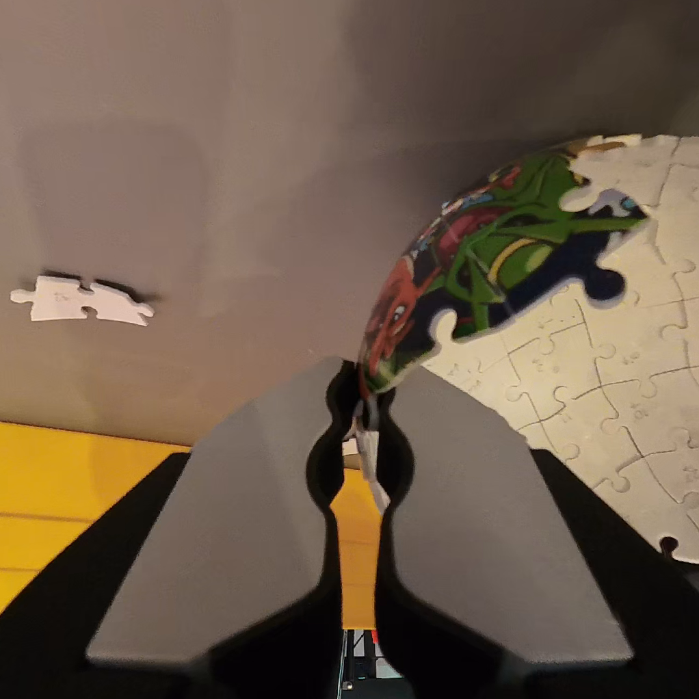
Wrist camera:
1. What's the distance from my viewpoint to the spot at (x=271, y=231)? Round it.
Somewhere near 7 inches.
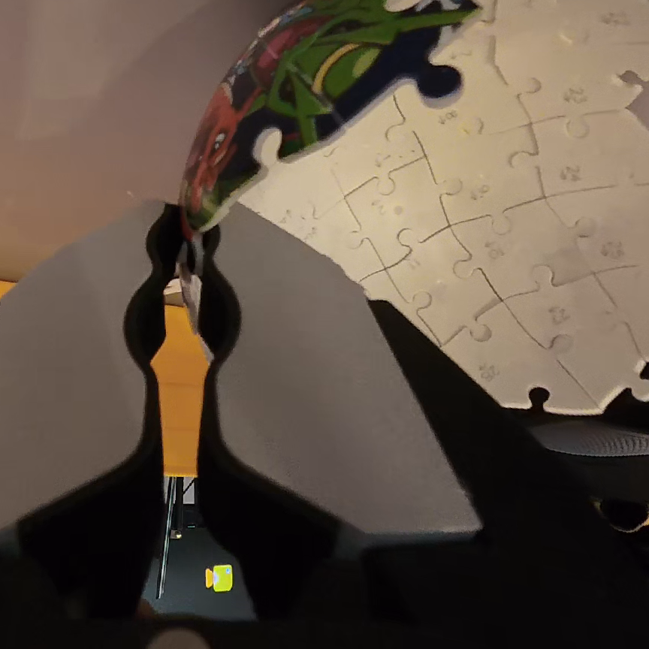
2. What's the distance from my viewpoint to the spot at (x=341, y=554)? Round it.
Somewhere near 3 inches.
